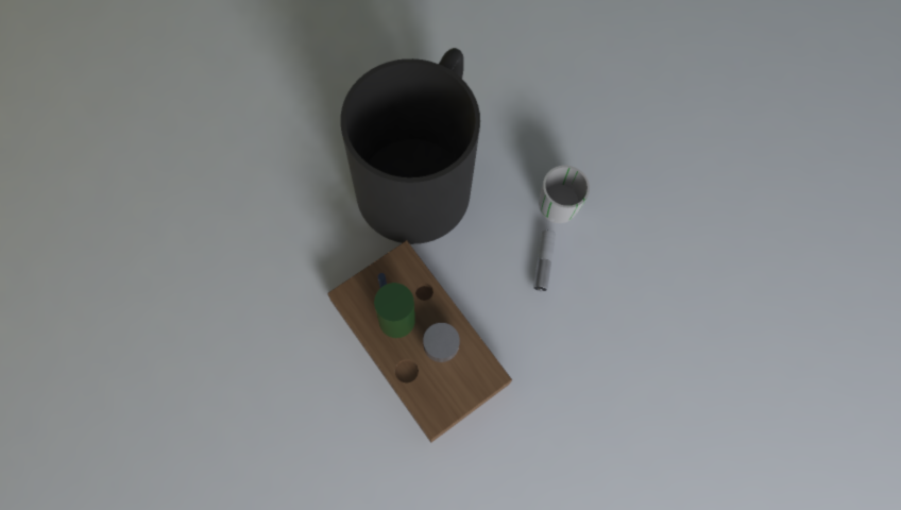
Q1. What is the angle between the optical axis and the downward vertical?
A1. 19 degrees

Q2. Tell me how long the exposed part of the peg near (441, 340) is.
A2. 1.2 centimeters

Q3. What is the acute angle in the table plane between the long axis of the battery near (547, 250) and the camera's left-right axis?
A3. 79 degrees

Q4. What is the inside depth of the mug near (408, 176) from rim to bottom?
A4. 10.2 centimeters

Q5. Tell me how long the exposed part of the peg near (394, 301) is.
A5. 4.7 centimeters

